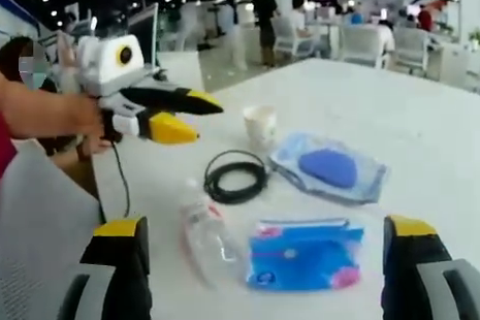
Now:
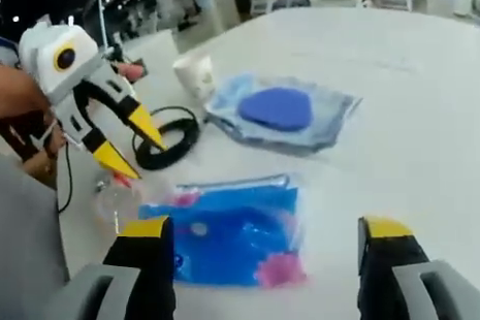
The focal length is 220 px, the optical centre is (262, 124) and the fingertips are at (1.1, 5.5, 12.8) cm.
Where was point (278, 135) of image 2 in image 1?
[333, 189]
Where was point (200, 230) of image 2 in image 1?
[291, 254]
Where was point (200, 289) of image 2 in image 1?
[287, 295]
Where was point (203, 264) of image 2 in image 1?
[292, 277]
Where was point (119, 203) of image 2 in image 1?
[214, 233]
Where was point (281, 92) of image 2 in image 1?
[332, 153]
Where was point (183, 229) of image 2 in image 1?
[277, 254]
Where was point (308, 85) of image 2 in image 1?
[352, 150]
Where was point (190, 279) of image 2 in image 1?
[281, 288]
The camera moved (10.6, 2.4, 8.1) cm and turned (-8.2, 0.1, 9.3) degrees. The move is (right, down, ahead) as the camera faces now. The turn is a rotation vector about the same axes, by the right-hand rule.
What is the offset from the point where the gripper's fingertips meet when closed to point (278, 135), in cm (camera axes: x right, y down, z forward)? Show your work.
Match in image 1: (333, 189)
Lens distortion: too large to triangulate
Estimated depth ≈ 25.6 cm
Right of the camera = (x - centre x) × depth / focal length = (278 - 262) × 25.6 / 220 = 1.9 cm
Down from the camera = (y - centre y) × depth / focal length = (135 - 124) × 25.6 / 220 = 1.3 cm
Offset = (right, down, depth) - fingertips = (1.9, 1.3, 25.6) - (1.1, 5.5, 12.8) = (0.8, -4.2, 12.8) cm
Between the fingers? no
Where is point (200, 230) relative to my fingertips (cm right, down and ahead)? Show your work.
Match in image 1: (291, 254)
Lens distortion: too large to triangulate
Estimated depth ≈ 16.2 cm
Right of the camera ≈ -5.1 cm
Down from the camera ≈ 8.8 cm
Offset = (right, down, depth) - fingertips = (-5.1, 8.8, 16.2) - (1.1, 5.5, 12.8) = (-6.2, 3.3, 3.4) cm
Between the fingers? no
